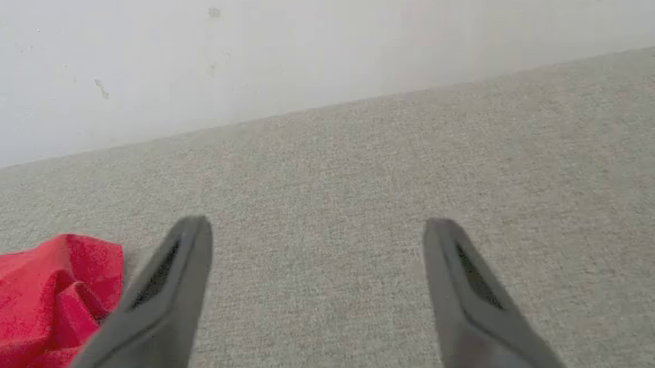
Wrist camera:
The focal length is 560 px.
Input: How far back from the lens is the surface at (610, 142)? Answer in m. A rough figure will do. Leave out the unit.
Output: 0.28
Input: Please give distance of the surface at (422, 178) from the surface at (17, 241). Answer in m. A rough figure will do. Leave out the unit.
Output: 0.22
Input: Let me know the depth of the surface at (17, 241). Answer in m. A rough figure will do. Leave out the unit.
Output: 0.30
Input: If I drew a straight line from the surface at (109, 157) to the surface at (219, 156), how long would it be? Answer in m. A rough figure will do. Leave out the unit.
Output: 0.09
